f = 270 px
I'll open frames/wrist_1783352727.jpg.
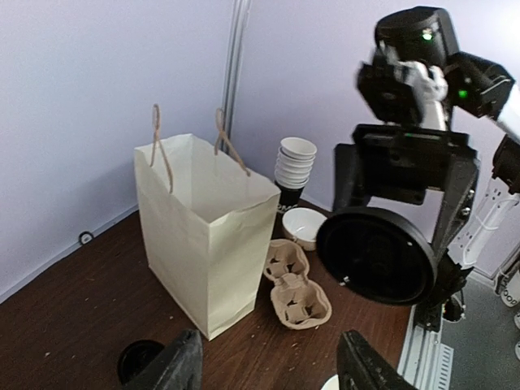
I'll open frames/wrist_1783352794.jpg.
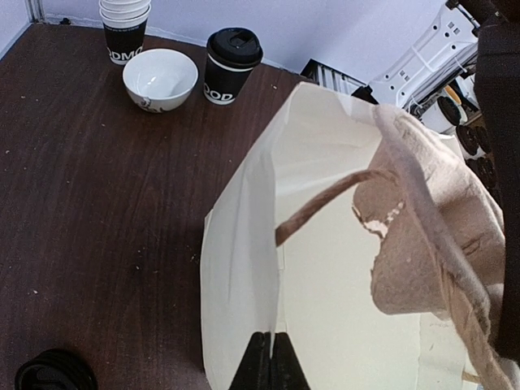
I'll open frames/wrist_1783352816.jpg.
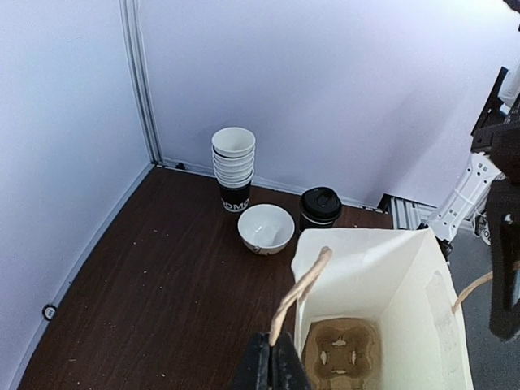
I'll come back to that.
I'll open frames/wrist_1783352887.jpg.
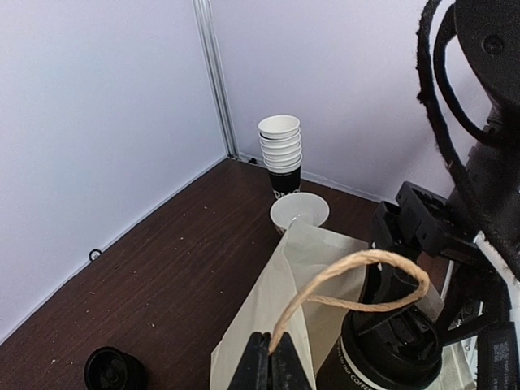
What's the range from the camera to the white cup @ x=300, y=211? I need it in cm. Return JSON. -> {"answer_cm": 58.0}
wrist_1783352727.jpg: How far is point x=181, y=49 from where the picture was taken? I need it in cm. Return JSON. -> {"answer_cm": 59.6}
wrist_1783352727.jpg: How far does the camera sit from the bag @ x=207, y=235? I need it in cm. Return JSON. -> {"answer_cm": 27.8}
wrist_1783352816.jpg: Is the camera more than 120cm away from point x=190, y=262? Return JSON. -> {"answer": false}
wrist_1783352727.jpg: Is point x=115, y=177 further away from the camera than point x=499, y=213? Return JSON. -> {"answer": true}
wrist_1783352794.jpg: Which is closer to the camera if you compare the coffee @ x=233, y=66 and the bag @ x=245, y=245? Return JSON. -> {"answer": "bag"}
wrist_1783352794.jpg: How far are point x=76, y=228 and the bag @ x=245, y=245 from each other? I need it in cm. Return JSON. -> {"answer_cm": 29.6}
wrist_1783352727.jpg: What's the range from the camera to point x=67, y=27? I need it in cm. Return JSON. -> {"answer_cm": 33.1}
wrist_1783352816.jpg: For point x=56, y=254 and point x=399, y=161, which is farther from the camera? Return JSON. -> {"answer": "point x=399, y=161"}
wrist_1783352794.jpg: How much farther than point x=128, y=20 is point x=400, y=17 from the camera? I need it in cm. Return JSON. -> {"answer_cm": 12.7}
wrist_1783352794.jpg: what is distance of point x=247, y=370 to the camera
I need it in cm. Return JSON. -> {"answer_cm": 6.7}
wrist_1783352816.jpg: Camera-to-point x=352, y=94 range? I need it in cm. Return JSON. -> {"answer_cm": 56.1}
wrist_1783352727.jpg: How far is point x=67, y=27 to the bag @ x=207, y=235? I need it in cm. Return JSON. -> {"answer_cm": 46.3}
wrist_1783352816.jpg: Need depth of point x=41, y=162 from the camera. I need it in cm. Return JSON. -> {"answer_cm": 40.5}
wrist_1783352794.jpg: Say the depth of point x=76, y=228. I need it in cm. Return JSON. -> {"answer_cm": 30.5}
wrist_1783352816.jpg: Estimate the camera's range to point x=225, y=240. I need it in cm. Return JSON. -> {"answer_cm": 60.9}
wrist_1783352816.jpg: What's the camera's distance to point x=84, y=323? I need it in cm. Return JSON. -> {"answer_cm": 43.6}
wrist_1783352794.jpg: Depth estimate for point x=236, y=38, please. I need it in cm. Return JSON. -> {"answer_cm": 36.9}
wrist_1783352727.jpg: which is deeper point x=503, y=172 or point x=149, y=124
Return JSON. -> {"answer": "point x=149, y=124"}
